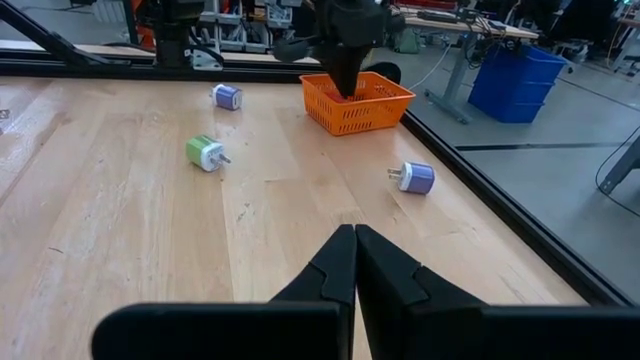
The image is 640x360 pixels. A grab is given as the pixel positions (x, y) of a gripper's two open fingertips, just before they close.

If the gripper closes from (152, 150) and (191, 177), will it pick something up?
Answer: No

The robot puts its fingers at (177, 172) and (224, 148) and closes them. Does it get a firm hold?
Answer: Yes

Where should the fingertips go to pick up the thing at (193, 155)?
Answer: [[185, 172], [234, 152]]

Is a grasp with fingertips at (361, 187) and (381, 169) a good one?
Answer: No

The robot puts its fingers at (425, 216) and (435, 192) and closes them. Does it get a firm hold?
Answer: No

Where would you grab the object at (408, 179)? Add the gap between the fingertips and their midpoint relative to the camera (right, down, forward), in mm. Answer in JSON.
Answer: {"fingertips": [[387, 186], [439, 184]], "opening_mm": 70, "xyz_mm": [110, 5, 388]}

